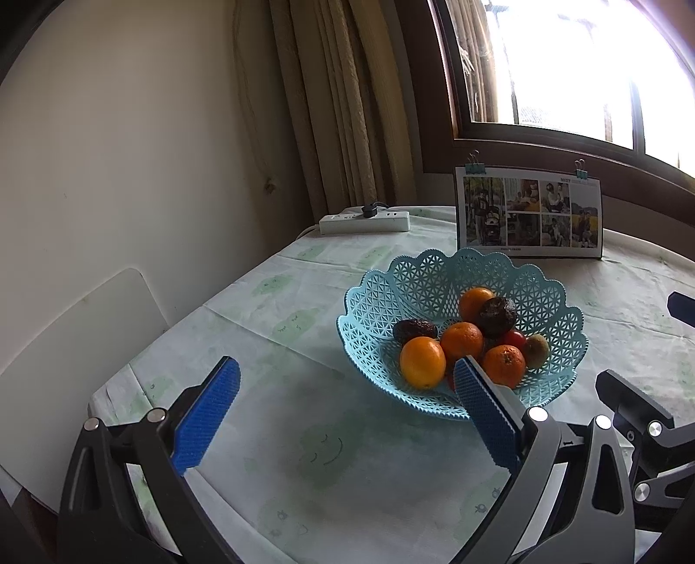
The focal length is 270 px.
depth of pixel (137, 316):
20.0 inches
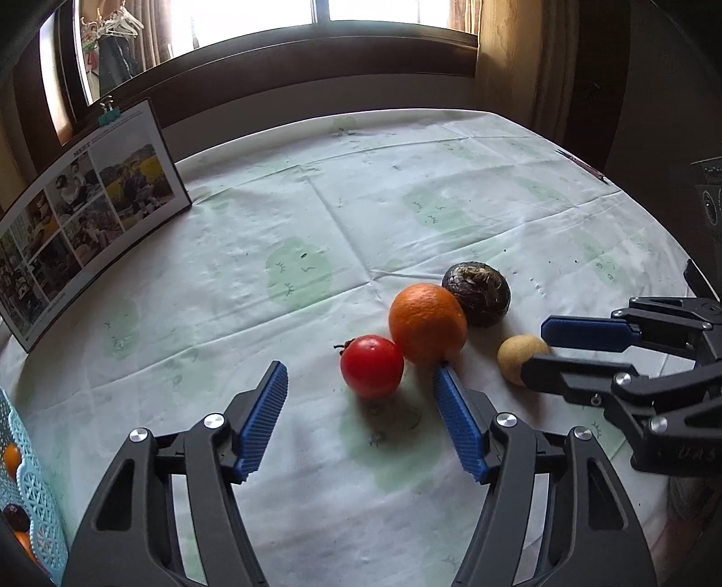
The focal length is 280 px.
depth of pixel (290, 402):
5.0 inches
